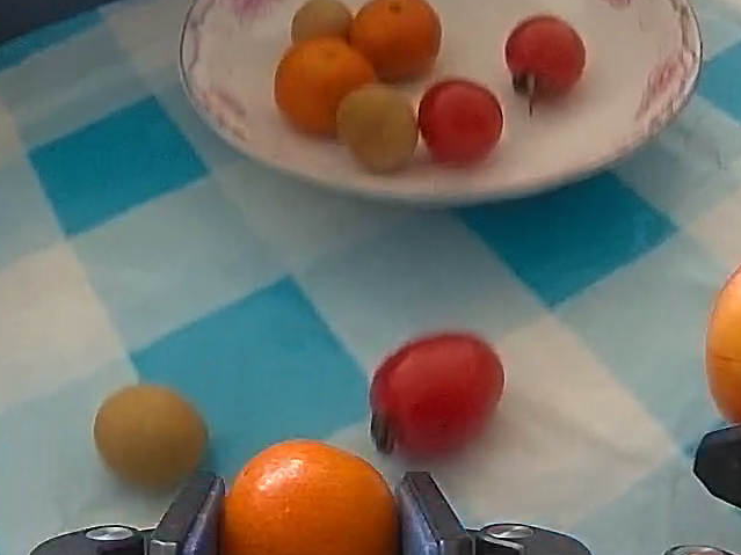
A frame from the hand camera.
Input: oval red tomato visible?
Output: yes
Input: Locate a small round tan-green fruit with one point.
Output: [151, 435]
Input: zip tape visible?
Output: no
